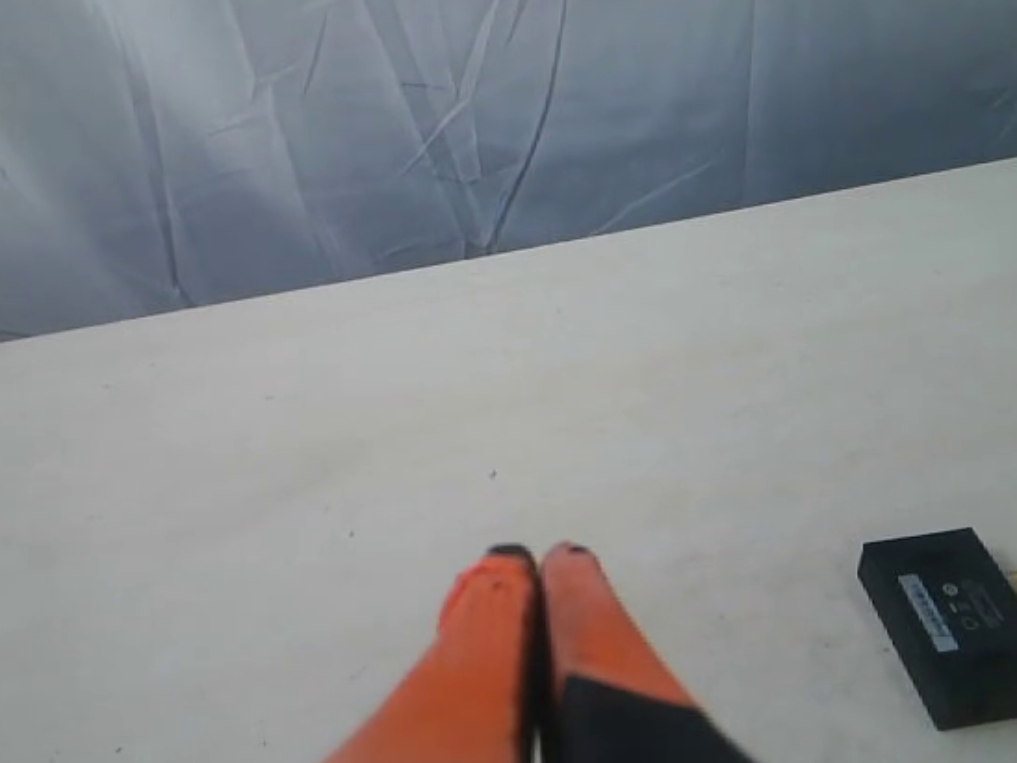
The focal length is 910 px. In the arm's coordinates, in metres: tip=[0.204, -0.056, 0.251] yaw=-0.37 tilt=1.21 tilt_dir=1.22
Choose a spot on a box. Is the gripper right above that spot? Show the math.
Box: at (964, 626)
Going straight down, the gripper lands: below the picture
Offset right in the picture ≈ 0.168 m
Offset up in the picture ≈ 0.153 m
Picture right, in the arm's axes = (cos(yaw), sin(yaw)) = (cos(-0.37), sin(-0.37)) = (0.932, -0.362)
Picture up, in the arm's axes = (-sin(yaw), cos(yaw)) = (0.362, 0.932)
Move = offset right · picture right + offset up · picture up = 0.168 · (0.932, -0.362) + 0.153 · (0.362, 0.932) = (0.212, 0.082) m
Target = tip + move = (0.204, -0.056) + (0.212, 0.082) = (0.416, 0.026) m
Distance to move = √(0.212² + 0.082²) = 0.227 m
Lined up (within 0.02 m)? 0.227 ≥ 0.02, so no
